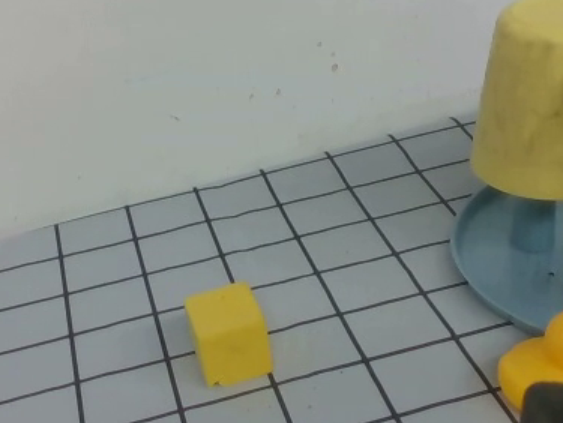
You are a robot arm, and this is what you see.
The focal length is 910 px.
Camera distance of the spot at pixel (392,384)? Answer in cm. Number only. 45.5
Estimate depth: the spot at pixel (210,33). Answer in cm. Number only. 59.0
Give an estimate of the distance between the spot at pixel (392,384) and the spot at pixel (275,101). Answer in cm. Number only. 24.7
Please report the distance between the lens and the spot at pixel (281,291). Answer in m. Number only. 0.529
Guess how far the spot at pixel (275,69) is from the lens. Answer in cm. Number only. 61.8
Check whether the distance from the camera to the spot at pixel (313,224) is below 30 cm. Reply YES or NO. NO
